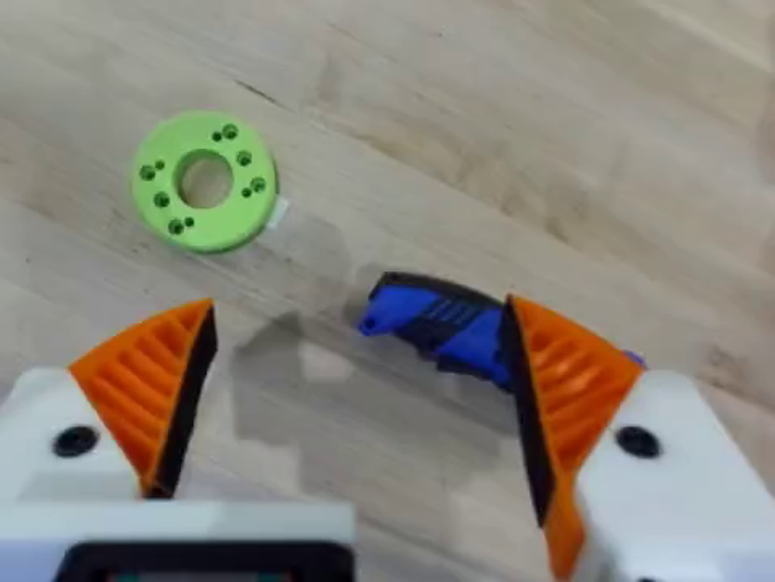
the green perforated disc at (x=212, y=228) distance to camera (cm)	36.9
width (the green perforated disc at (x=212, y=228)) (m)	0.088
